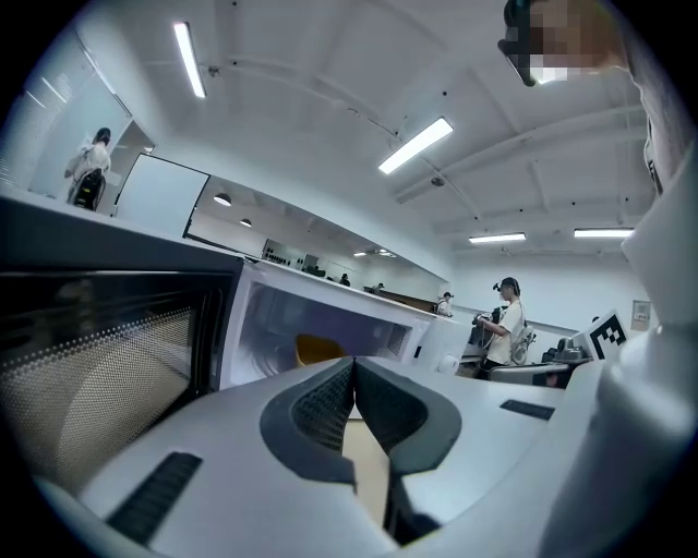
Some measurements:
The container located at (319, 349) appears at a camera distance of 1.2 feet.
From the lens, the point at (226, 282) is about 0.5 feet away.
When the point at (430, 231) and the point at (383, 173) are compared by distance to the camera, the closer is the point at (383, 173).
